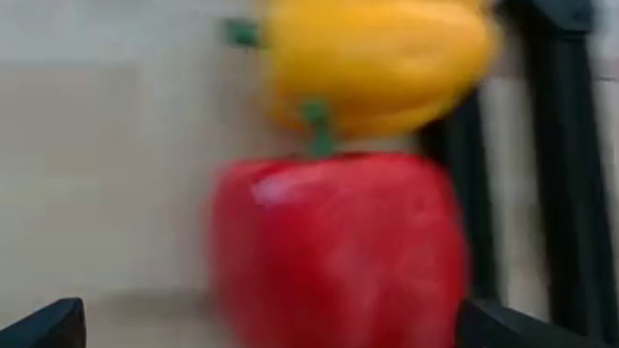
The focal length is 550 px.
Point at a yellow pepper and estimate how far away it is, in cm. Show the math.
Pixel: (372, 27)
Edge pixels: (259, 45), (501, 33)
Size in pixels = √((501 − 259)² + (45 − 33)²) = 242 px
True size ≈ 7.9 cm
Distance from the camera = focal length × true size ÷ size in pixels = 550 × 7.9 ÷ 242 = 18.0 cm
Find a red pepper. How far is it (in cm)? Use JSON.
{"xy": [337, 264], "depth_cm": 15.7}
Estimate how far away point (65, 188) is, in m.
0.207
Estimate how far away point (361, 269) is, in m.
0.159
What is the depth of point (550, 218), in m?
0.231
